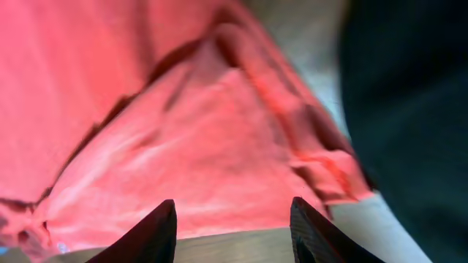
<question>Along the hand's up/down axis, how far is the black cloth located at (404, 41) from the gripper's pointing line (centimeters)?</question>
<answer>up by 6.4</answer>
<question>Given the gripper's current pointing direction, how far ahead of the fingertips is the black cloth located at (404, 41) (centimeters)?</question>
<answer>3.5</answer>
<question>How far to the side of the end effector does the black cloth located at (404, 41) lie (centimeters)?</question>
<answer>right by 7.3</answer>
